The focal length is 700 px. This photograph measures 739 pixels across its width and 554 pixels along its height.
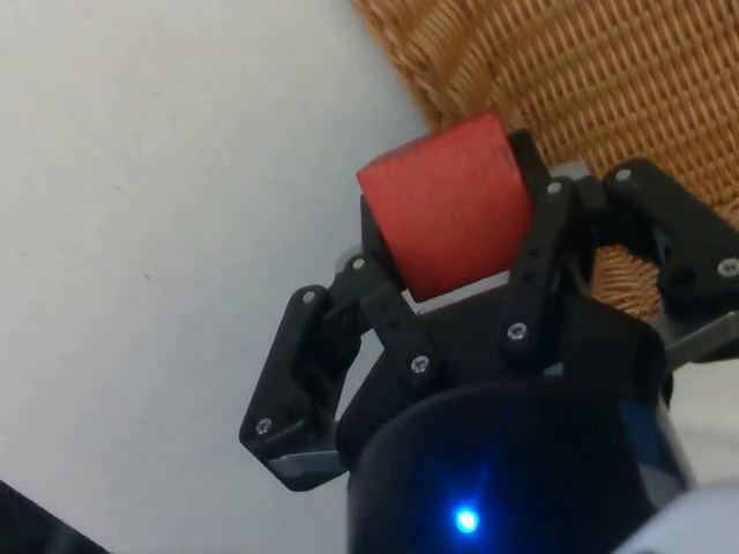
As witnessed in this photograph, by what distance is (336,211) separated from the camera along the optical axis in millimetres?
448

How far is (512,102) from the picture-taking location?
38.3 cm

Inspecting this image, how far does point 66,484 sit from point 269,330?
0.28m

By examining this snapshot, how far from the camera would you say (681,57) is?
36.7 centimetres

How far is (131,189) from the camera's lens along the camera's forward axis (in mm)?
449

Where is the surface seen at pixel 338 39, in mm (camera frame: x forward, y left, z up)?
(382, 18, 135)

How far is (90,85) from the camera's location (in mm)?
408

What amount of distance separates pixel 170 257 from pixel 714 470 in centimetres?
45.3

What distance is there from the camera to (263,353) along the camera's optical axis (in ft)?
1.74

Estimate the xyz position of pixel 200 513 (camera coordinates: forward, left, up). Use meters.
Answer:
(0.663, 0.161, -0.210)

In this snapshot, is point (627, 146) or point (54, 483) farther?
point (54, 483)

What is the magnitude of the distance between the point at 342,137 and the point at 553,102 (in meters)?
0.12

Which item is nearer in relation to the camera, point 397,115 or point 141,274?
point 397,115

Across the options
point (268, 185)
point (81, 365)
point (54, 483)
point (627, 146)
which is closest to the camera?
point (627, 146)

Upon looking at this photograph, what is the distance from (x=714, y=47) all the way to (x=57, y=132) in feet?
1.22

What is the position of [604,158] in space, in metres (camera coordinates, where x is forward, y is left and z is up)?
(0.403, -0.133, 0.075)

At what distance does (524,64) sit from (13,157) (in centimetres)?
31.3

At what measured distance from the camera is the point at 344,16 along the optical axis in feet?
1.23

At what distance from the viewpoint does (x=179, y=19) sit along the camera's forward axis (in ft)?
1.25

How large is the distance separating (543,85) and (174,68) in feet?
0.67

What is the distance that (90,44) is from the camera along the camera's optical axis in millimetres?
393

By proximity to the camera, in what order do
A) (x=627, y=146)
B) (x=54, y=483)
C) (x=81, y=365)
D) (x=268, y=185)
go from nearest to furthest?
(x=627, y=146), (x=268, y=185), (x=81, y=365), (x=54, y=483)

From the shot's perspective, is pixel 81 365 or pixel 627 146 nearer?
pixel 627 146
